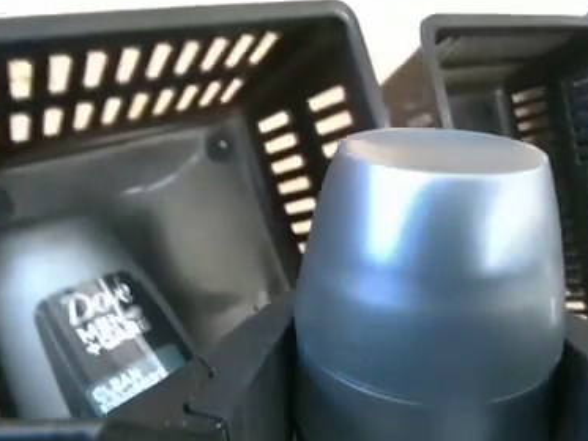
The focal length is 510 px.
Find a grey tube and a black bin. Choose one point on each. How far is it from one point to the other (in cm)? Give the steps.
Grey tube: at (426, 293), depth ≈ 6.7 cm
Black bin: at (139, 112), depth ≈ 13.7 cm
Gap in the image plane ≈ 7.9 cm
Depth gap = 13.7 − 6.7 = 7.0 cm
Straight-line distance = √(gap in the image plane² + depth gap²) = √(7.9² + 7.0²) = 10.6 cm
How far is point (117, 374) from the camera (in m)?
0.110
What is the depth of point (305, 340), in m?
0.079
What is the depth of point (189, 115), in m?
0.153
